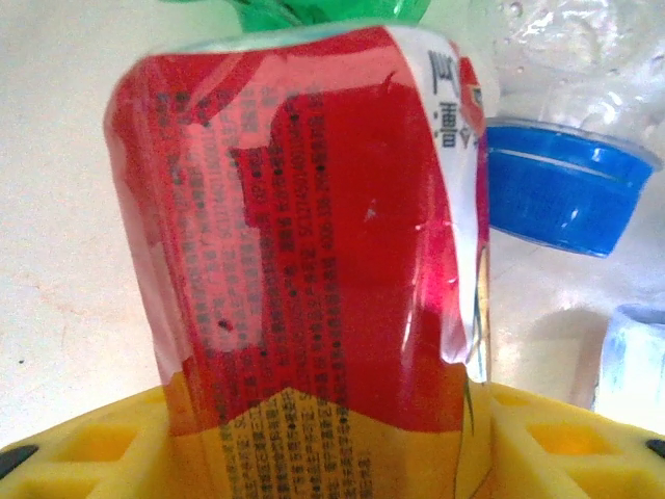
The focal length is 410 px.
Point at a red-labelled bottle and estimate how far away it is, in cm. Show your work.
Position in the image: (312, 239)
Edge pixels: (135, 267), (479, 261)
Apparent span = √((479 − 135)² + (267 − 261)²) = 344 px
True span ≈ 5.2 cm
Distance from the camera = focal length × true span / apparent span = 410 × 5.2 / 344 = 6.2 cm
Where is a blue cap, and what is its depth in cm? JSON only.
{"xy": [561, 198], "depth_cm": 6.5}
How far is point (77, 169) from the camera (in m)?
0.11
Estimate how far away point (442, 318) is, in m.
0.06
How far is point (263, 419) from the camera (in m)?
0.06
